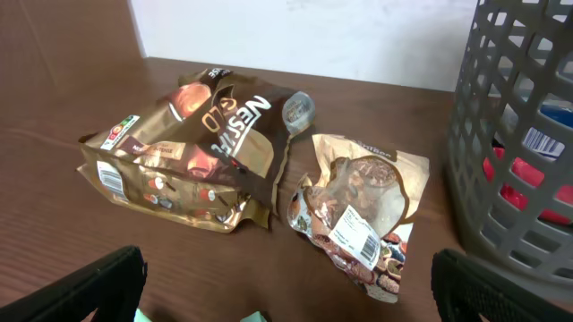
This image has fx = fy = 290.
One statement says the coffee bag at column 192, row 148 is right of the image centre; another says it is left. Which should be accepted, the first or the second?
the second
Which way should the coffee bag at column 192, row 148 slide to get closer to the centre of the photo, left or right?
right
